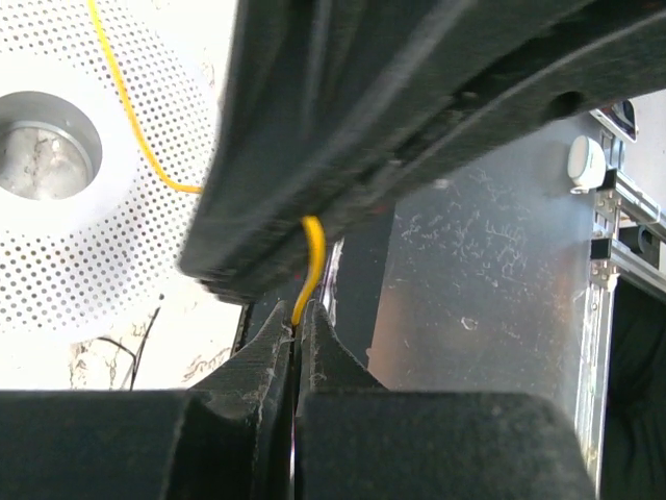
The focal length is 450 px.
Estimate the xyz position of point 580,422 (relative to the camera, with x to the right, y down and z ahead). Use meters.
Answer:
(0.342, 0.238, 0.622)

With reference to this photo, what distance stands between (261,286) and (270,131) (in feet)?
0.107

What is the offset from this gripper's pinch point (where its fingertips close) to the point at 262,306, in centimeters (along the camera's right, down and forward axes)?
(-4.5, 2.4, 20.8)

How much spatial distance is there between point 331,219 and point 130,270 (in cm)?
18.5

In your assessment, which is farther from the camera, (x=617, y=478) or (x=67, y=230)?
(x=617, y=478)

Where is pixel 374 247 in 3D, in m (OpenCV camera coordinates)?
(0.038, -0.002, 0.424)

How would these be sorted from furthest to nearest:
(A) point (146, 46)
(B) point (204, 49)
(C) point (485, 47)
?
(B) point (204, 49)
(A) point (146, 46)
(C) point (485, 47)

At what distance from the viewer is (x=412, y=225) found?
0.456 meters

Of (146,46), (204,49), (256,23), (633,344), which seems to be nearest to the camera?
(256,23)

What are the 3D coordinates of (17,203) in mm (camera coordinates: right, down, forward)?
(-151, -22, 211)

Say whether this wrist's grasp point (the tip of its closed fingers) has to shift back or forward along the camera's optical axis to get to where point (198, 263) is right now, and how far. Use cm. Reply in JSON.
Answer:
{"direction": "back", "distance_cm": 5.8}

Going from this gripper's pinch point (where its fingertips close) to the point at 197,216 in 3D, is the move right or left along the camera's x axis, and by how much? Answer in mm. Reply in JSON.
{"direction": "left", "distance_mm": 18}

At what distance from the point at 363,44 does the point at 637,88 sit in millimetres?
54

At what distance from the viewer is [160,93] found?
0.834ft

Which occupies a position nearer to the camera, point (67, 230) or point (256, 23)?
point (256, 23)

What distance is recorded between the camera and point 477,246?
51.5cm

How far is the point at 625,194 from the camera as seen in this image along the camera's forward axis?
695mm

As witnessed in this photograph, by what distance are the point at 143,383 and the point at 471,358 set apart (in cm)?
34.5

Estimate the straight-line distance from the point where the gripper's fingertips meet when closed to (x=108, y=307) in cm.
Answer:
13.4

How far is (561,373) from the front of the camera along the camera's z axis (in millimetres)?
604

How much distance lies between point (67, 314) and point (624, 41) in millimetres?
240

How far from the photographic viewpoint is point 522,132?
0.302 feet

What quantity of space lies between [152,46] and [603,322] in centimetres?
69.7

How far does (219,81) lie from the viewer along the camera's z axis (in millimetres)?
347

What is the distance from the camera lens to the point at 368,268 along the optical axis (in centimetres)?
41.9

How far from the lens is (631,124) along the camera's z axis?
0.743 m
